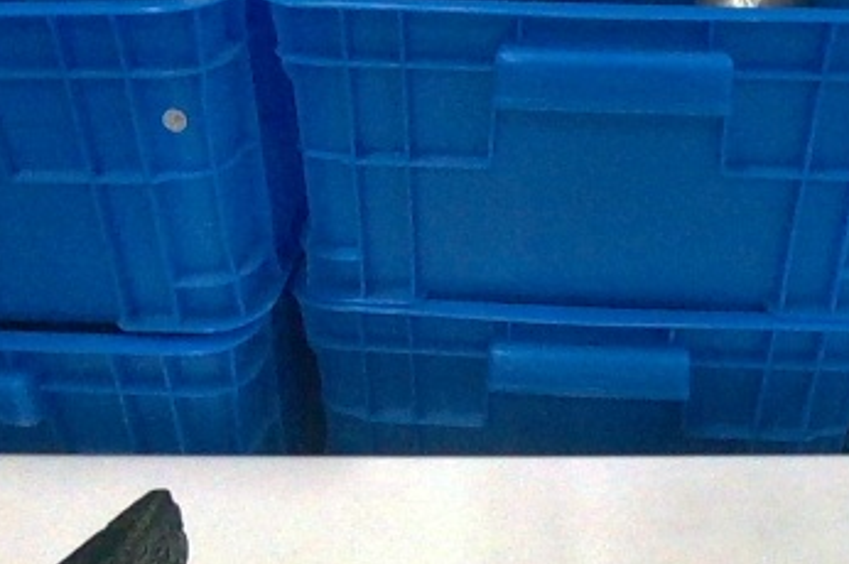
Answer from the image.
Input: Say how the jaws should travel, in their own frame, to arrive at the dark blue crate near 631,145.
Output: right: 4.9cm, then down: 10.9cm, then forward: 35.1cm
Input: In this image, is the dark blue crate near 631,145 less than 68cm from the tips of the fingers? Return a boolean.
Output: true
